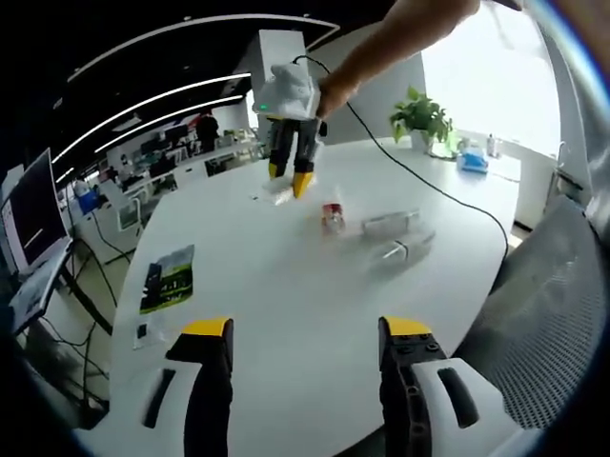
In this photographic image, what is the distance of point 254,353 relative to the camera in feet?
0.580

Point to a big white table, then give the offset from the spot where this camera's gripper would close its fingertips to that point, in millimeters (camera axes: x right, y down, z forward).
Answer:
[286,286], offset (-27, 26, 136)

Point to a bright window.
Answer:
(486, 67)

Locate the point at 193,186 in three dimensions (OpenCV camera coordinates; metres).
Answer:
(-0.585, -0.213, 0.888)

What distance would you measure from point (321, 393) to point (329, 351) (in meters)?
0.046

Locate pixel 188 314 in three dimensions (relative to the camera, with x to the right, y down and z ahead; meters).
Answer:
(-0.166, 0.119, 0.224)

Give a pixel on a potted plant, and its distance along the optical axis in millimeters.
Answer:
(421, 119), 823 millimeters

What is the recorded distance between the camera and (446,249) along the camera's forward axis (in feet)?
0.881

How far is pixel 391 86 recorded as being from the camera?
2.055 m

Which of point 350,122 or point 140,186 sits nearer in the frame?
point 140,186

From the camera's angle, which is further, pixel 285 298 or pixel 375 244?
pixel 375 244

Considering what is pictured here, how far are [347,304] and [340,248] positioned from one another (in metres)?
0.108

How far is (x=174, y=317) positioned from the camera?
218mm

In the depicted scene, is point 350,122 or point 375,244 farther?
point 350,122

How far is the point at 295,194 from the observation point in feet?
1.011

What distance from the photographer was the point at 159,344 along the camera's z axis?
177 millimetres

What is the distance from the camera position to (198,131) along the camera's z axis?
11.162 ft

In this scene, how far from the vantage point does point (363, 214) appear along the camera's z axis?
40.2 cm

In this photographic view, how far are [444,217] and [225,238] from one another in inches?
17.89

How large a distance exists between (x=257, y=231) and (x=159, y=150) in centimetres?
548.4
